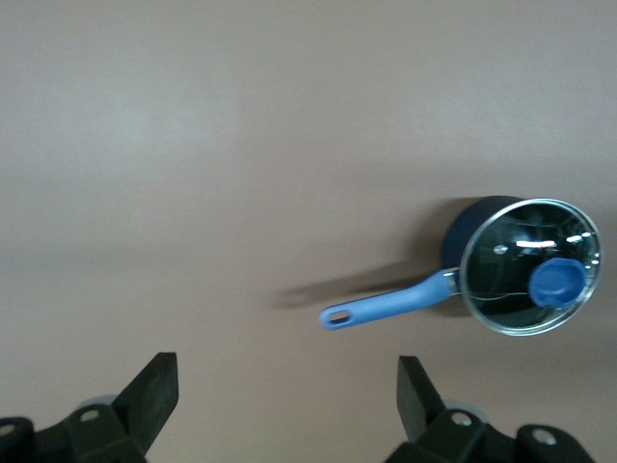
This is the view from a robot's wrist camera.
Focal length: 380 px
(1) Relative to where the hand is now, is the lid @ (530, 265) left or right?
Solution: right
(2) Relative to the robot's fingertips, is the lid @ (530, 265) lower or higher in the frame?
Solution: higher
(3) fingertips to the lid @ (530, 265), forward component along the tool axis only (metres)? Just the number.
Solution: 0.272
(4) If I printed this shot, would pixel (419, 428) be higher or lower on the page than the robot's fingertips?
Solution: lower
